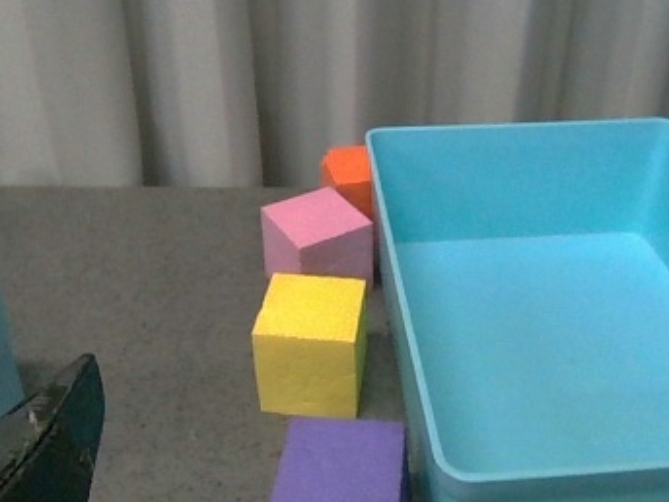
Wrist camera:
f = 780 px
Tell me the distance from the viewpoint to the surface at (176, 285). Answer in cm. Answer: 59.3
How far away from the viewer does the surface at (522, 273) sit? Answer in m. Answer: 0.598
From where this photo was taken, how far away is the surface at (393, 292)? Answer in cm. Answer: 44.4
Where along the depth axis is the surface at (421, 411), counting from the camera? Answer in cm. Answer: 35.6
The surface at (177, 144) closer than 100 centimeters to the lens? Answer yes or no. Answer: Yes
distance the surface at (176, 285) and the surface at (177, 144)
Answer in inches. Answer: 7.1
